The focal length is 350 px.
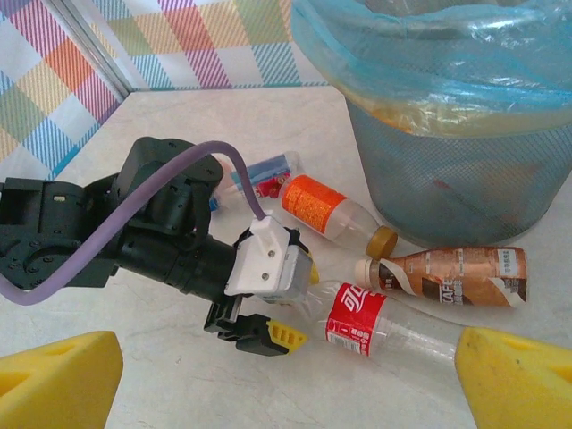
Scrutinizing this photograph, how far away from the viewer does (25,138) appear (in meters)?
0.760

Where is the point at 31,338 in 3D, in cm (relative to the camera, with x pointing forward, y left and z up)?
(51.7, 37.2, -18.2)

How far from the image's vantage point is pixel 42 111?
782 millimetres

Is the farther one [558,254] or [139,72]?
[139,72]

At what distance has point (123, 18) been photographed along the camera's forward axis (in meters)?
0.760

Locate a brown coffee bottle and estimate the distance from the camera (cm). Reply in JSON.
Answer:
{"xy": [447, 277], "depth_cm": 34.1}

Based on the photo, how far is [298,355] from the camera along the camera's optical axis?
1.280 ft

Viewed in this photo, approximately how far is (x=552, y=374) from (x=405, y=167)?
30.0 centimetres

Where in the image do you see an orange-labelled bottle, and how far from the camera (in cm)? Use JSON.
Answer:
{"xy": [327, 211], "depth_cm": 42.4}

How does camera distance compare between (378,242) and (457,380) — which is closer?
(457,380)

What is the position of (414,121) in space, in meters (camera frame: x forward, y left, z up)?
(0.245, -0.093, 0.066)

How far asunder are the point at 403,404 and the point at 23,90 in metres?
0.904

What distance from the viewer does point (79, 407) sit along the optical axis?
7.6 cm

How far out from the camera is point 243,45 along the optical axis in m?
0.701

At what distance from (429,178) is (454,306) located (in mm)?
142

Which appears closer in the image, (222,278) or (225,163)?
(222,278)

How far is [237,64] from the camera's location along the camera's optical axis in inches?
29.40

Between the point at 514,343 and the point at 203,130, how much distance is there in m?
0.690

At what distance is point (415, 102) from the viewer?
23.4cm
